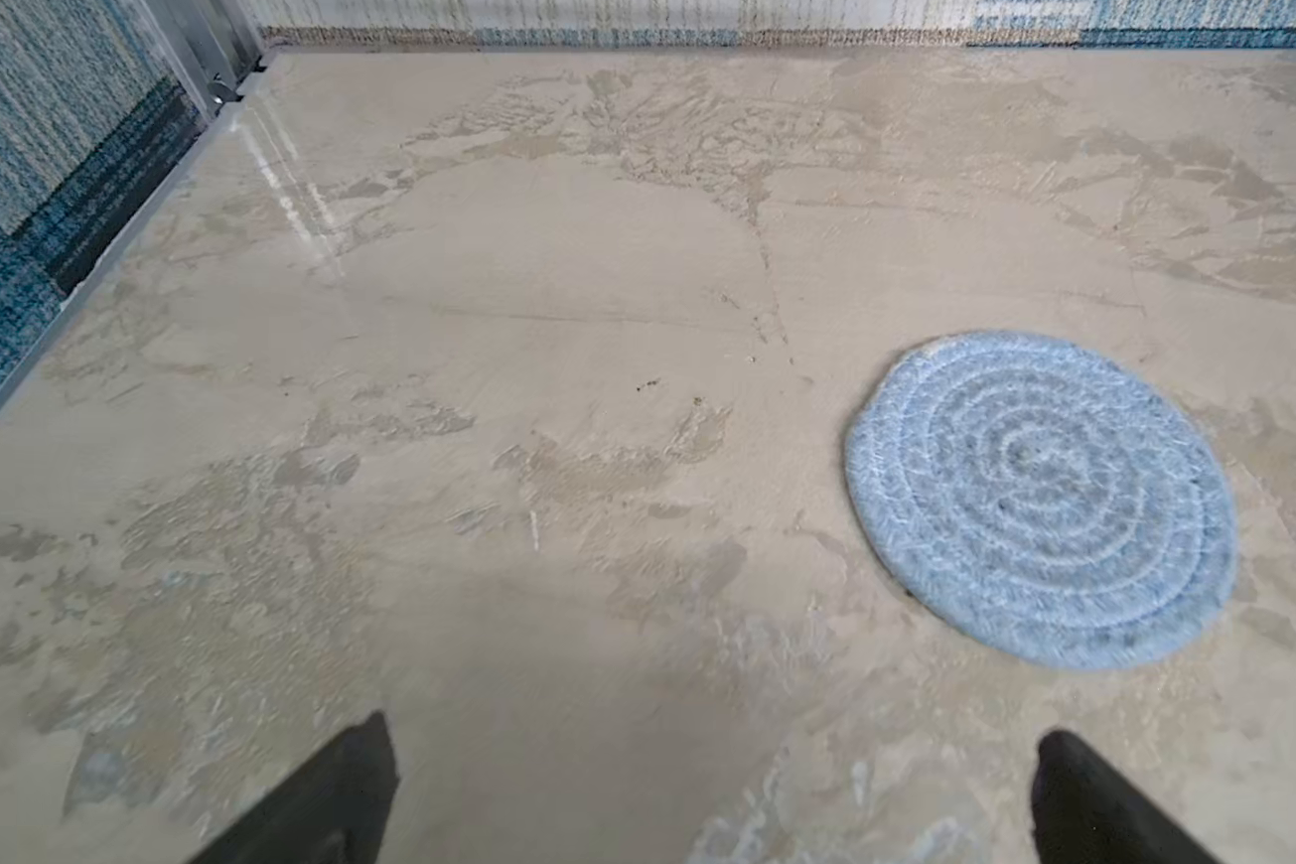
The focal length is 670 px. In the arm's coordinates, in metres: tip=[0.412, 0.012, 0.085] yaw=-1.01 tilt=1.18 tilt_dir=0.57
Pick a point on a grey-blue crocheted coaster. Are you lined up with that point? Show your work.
Grey-blue crocheted coaster: at (1040, 491)
Going straight down, the gripper lands at: (706, 856)
Offset right in the picture ~ 0.098 m
Offset up in the picture ~ 0.080 m
Picture right, in the arm's axes = (cos(yaw), sin(yaw)) = (cos(-1.01), sin(-1.01)) = (0.532, -0.847)
Picture up, in the arm's axes = (-sin(yaw), cos(yaw)) = (0.847, 0.532)
Move = offset right * picture right + offset up * picture up = 0.098 * (0.532, -0.847) + 0.080 * (0.847, 0.532) = (0.120, -0.040) m
New position = tip + move = (0.412, 0.012) + (0.120, -0.040) = (0.532, -0.028) m
Length of the move = sqrt(0.120**2 + (-0.040)**2) = 0.126 m
Lined up (within 0.02 m)? 0.126 >= 0.02, so no
